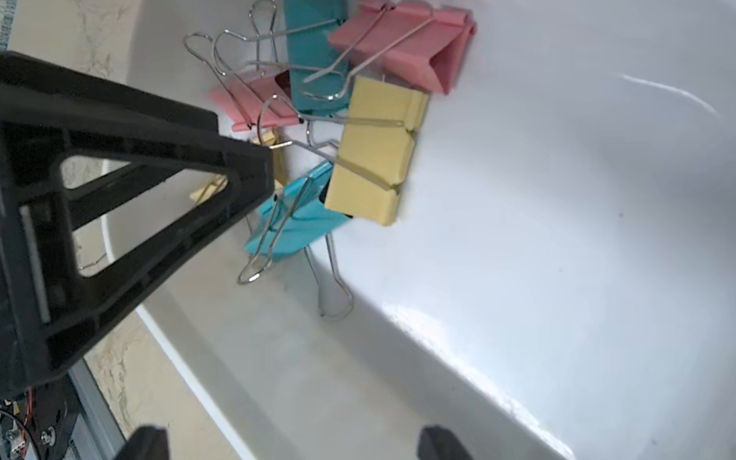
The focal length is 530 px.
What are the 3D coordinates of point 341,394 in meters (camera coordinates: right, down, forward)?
(-0.012, 0.059, 0.217)

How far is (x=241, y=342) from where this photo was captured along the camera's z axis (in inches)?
8.71

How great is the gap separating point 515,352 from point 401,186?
70 mm

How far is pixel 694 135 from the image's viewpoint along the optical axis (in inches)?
6.32

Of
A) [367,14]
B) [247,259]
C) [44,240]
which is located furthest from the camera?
[247,259]

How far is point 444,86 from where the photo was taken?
0.643 ft

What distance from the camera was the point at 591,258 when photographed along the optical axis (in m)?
0.18

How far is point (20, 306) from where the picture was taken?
0.362 feet

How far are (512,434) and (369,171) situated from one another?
0.10 meters

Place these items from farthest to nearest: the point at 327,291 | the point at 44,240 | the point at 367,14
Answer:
1. the point at 327,291
2. the point at 367,14
3. the point at 44,240

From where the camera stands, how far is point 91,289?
127mm

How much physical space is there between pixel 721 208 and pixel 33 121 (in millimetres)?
177

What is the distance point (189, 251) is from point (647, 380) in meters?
0.14

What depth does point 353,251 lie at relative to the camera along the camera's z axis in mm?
233

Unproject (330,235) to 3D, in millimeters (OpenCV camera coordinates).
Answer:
(-18, 1, 239)

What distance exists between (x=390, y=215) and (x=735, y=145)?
10.7 cm

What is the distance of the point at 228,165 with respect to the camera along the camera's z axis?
15.1 cm

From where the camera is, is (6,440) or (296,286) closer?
(296,286)

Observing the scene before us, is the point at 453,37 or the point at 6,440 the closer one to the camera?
the point at 453,37

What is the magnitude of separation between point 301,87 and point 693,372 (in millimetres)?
160

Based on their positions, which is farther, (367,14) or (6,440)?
(6,440)

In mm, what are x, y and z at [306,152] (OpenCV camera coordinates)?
(-30, -35, 245)

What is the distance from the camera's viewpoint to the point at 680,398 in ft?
0.54
